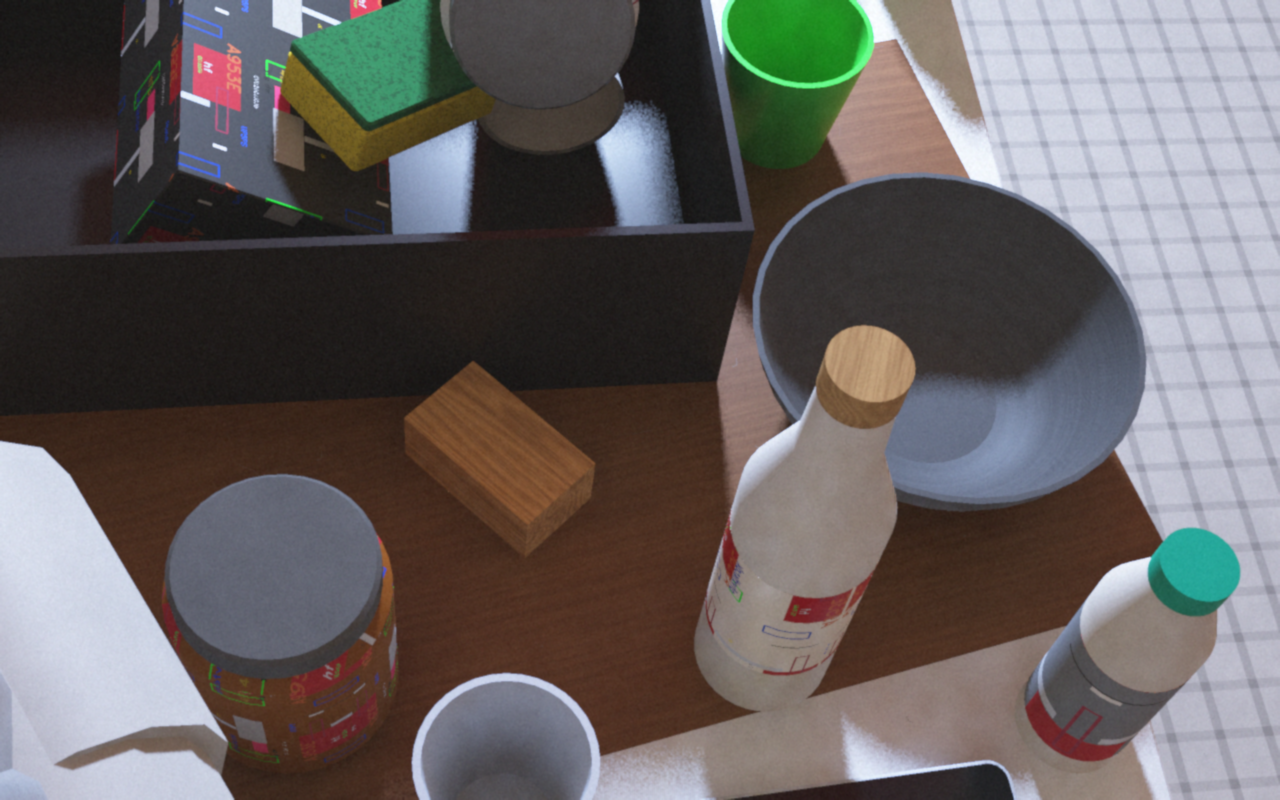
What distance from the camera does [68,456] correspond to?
30.24 inches

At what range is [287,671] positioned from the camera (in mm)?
615

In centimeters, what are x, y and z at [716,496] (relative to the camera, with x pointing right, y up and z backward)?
(3.6, -4.5, -78.9)

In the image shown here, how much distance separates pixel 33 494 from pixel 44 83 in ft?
1.34

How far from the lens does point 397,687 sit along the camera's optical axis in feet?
2.38

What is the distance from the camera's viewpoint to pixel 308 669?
0.62 metres

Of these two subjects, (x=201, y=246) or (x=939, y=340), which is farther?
(x=939, y=340)

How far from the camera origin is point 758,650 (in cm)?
68.4

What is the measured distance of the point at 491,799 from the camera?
698 millimetres

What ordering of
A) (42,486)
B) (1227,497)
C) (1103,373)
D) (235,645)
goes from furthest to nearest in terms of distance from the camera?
(1227,497) > (1103,373) > (235,645) > (42,486)

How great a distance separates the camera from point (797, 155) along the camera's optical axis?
2.913 feet

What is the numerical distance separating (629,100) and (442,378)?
210 mm

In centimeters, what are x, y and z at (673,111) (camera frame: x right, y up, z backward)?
(1.7, 15.0, -88.2)

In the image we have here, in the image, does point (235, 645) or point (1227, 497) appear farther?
point (1227, 497)

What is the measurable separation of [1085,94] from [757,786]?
1.26m

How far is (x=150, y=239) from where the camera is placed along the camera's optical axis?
2.453 ft

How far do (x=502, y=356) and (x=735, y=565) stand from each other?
18.4cm
